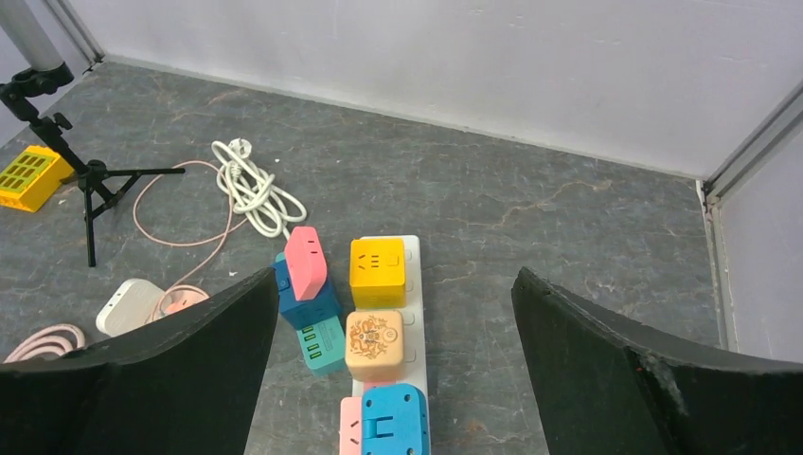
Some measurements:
### In pixel coordinates where y counts downward from the top row, which of the yellow cube @ (378, 272) or the blue plug has the larger y value?
A) the blue plug
B) the yellow cube
A)

### Suppose a haze effect is added that grows stronger toward the top of the picture; which of the yellow cube @ (378, 272) or the blue plug looks hazier?
A) the yellow cube
B) the blue plug
A)

### After turning the picture upside down, would the beige cube @ (374, 344) end up nearer the bottom edge than the pink adapter?
A) yes
B) no
B)

### A scanner reads this picture one horizontal line at a time, beginning with the top line. Which of the beige cube @ (374, 344) or the pink adapter does it reach first?
A) the pink adapter
B) the beige cube
A)

